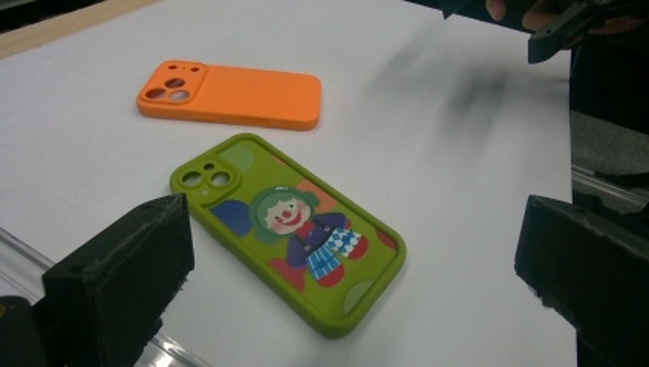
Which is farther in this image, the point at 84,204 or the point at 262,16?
the point at 262,16

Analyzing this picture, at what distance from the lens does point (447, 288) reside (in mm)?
201

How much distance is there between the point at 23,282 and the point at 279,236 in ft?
0.45

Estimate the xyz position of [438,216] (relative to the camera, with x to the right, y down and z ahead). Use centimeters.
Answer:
(8.1, 2.3, 23.8)

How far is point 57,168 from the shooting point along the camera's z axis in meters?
0.23

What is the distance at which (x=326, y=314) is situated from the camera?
0.559 feet

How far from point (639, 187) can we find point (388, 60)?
1.46 meters

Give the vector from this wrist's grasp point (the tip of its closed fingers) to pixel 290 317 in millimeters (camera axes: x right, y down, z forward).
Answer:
(-28, 65, 66)

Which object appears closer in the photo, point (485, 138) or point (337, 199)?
point (337, 199)

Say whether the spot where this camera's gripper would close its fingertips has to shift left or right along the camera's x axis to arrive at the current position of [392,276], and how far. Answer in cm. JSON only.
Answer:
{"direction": "right", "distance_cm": 2.9}

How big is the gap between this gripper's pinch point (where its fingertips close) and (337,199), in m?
0.11

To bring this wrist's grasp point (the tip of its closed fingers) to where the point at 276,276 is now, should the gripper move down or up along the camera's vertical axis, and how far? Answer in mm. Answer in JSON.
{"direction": "down", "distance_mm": 43}

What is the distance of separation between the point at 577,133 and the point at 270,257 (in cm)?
179.4

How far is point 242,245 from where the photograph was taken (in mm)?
192

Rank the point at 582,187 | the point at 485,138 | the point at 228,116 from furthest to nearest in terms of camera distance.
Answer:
the point at 582,187
the point at 485,138
the point at 228,116

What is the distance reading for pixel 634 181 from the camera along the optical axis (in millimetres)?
1266

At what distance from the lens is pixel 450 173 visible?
269 mm

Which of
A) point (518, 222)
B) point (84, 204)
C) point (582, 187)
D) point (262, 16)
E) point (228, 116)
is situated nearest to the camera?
point (84, 204)

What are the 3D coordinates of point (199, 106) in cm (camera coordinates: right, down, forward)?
(-10.3, -6.4, 27.2)

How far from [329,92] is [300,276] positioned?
0.20 m

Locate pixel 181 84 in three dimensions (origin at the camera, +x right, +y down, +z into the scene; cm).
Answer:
(-12.7, -8.8, 29.4)

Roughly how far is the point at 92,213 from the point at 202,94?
0.13 meters

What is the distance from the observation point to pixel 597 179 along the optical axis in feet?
4.29

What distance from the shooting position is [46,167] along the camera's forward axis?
229mm

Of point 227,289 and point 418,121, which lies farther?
point 418,121

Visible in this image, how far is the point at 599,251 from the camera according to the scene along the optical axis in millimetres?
65

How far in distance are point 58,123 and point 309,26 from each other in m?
0.29
